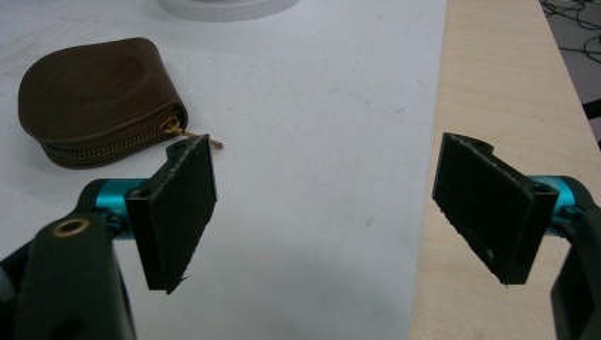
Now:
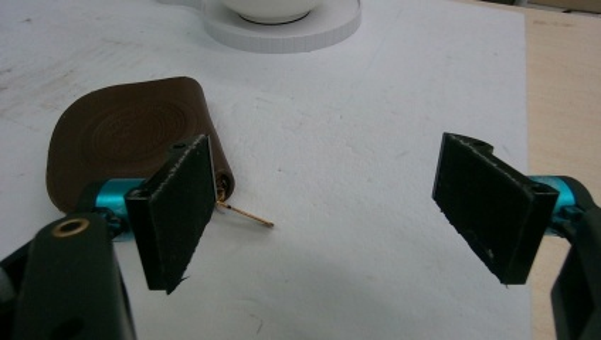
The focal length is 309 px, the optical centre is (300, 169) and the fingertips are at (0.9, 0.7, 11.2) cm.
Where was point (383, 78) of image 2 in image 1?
[321, 36]
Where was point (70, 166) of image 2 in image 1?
[39, 107]
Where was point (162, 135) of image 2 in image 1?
[121, 79]
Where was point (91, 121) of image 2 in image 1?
[55, 73]
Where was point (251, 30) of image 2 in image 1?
[202, 2]
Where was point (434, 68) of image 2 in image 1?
[366, 26]
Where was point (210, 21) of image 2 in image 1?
out of view
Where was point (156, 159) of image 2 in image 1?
[117, 95]
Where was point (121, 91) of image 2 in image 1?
[80, 51]
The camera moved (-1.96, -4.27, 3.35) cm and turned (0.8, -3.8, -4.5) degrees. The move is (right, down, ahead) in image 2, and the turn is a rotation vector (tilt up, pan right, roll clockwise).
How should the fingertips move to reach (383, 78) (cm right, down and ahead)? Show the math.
In image 1: (321, 36)
Lens distortion: small
With the camera's turn undone = (321, 36) rotated by (-0.8, 3.8, 4.5) degrees = (352, 43)
Parallax in y = 43 - 78 = -35 px
Pixels from centre = 43 - 169 = -126 px
Depth = (focal length * move down - pixels from centre * move ahead) / parallax = (309 * (-4.27) - (-126) * 3.35) / (-35) = (-1319.43 - (-422.1)) / (-35) = -897.33 / (-35) = 25.6 cm
Right of the camera = (x - centre x) * depth / focal length = (383 - 300) * 25.6 / 309 = 6.9 cm
Down from the camera = (y - centre y) * depth / focal length = (78 - 169) * 25.6 / 309 = -7.5 cm
Offset = (right, down, depth) - fingertips = (6.9, -7.5, 25.6) - (0.9, 0.7, 11.2) = (6.0, -8.2, 14.4) cm
Between the fingers? no
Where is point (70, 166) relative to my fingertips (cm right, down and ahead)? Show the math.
In image 1: (39, 107)
Lens distortion: small
With the camera's turn undone = (39, 107) rotated by (-0.8, 3.8, 4.5) degrees = (78, 96)
Parallax in y = 96 - 166 = -70 px
Pixels from centre = 96 - 169 = -73 px
Depth = (focal length * move down - pixels from centre * move ahead) / parallax = (309 * (-4.27) - (-73) * 3.35) / (-70) = (-1319.43 - (-244.55)) / (-70) = -1074.88 / (-70) = 15.4 cm
Right of the camera = (x - centre x) * depth / focal length = (70 - 300) * 15.4 / 309 = -11.5 cm
Down from the camera = (y - centre y) * depth / focal length = (166 - 169) * 15.4 / 309 = -0.1 cm
Offset = (right, down, depth) - fingertips = (-11.5, -0.1, 15.4) - (0.9, 0.7, 11.2) = (-12.4, -0.8, 4.2) cm
Between the fingers? no
